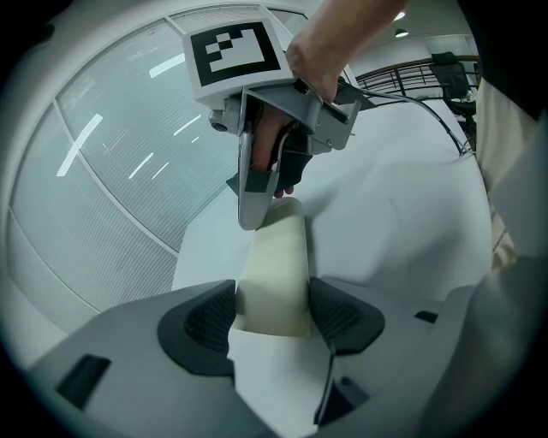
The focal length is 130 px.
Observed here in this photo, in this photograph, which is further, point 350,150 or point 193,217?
point 193,217

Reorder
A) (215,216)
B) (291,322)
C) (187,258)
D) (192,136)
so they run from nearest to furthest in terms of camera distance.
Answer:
(291,322) → (187,258) → (215,216) → (192,136)

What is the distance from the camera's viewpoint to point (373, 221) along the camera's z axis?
0.132m

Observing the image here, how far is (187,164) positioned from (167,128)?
287 mm

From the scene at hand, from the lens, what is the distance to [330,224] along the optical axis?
0.558 ft

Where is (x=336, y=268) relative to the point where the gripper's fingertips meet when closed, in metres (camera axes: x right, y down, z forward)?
(0.058, 0.000, 0.015)

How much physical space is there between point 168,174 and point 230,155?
44.5cm

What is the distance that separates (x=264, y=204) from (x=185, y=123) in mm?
982

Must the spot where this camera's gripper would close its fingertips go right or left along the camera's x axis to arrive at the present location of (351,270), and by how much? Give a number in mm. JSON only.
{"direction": "right", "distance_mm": 70}

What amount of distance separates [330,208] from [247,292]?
0.538 ft

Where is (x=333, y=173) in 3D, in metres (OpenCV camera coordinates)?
(0.125, -0.093, 0.248)

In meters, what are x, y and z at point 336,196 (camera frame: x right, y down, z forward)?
(0.103, -0.035, 0.199)

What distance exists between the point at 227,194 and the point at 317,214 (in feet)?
1.888

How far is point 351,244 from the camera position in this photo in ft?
0.434

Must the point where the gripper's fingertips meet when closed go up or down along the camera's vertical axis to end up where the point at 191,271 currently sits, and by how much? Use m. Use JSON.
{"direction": "down", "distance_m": 0.098}

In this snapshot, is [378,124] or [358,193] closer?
[358,193]

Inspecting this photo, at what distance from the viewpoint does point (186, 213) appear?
0.793 meters

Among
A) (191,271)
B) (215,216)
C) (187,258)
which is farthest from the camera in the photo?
(215,216)

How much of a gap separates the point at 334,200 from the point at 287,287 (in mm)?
161

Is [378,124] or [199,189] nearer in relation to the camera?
[378,124]

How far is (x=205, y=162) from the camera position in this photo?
78.2cm

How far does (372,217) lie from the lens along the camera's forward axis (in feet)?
0.448

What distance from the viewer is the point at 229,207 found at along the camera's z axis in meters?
0.489

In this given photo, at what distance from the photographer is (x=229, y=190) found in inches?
28.66

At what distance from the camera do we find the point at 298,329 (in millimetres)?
69

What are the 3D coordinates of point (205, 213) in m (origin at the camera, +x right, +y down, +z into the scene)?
(-0.392, -0.025, 0.694)

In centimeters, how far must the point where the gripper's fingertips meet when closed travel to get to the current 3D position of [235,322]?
5.4
